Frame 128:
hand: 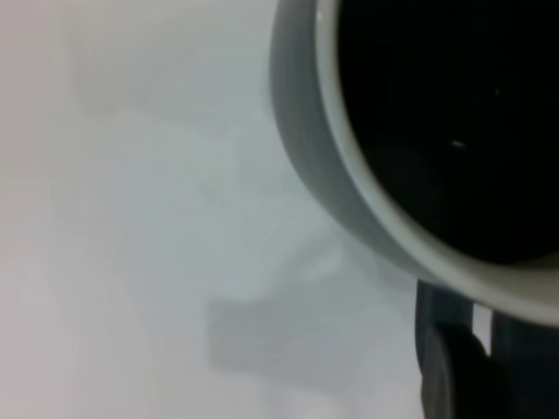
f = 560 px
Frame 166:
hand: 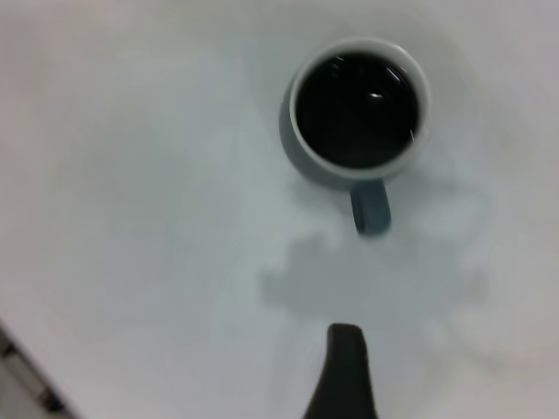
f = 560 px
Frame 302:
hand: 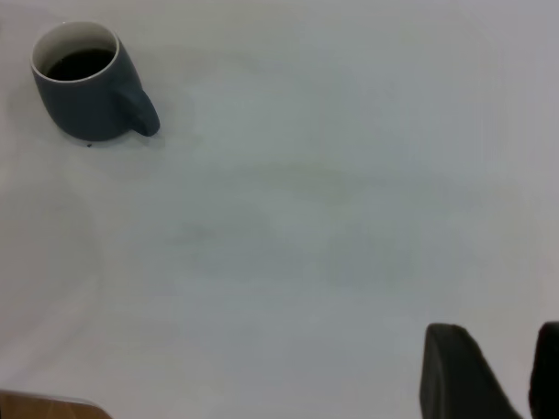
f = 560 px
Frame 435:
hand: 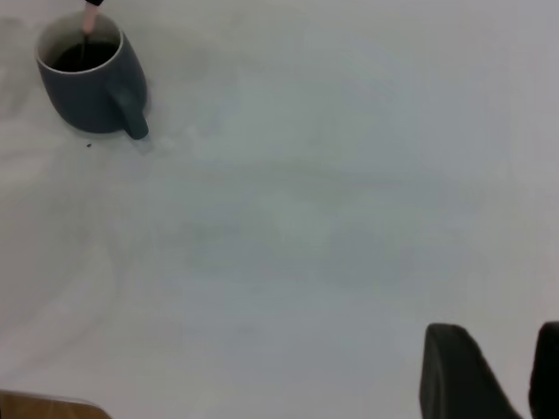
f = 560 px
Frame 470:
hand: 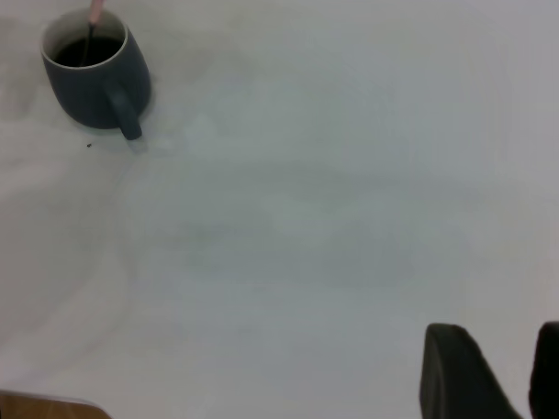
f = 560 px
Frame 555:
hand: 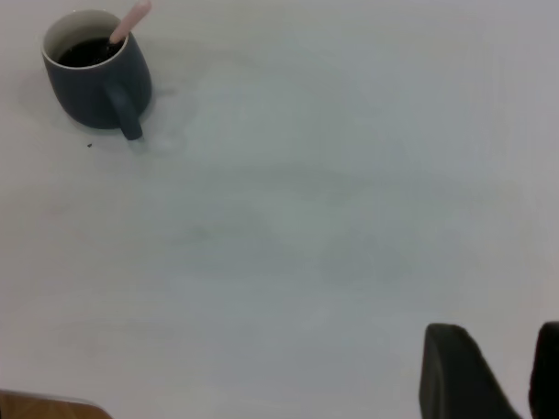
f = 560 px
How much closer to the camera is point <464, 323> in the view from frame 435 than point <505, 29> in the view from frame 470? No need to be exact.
18 centimetres
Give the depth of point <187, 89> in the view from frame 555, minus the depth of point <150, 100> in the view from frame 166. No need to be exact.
20 centimetres
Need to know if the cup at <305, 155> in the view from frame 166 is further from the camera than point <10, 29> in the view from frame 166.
No
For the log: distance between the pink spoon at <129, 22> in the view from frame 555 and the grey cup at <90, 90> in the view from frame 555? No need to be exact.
7 centimetres
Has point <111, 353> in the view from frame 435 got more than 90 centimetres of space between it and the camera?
No
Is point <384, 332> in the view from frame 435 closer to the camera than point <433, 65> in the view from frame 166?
No
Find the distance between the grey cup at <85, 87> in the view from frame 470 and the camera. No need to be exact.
52 centimetres
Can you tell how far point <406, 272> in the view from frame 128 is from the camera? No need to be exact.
19 centimetres
